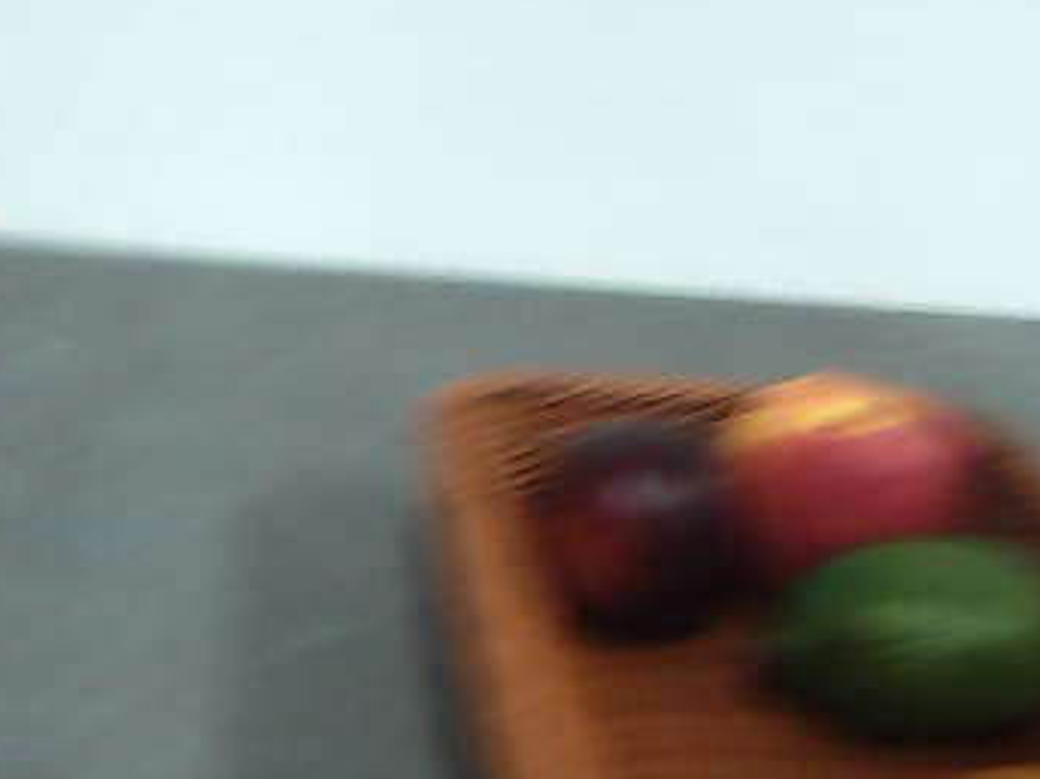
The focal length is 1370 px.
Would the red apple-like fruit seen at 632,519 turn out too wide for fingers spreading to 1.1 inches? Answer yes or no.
yes
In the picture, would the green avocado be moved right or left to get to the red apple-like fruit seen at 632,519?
left
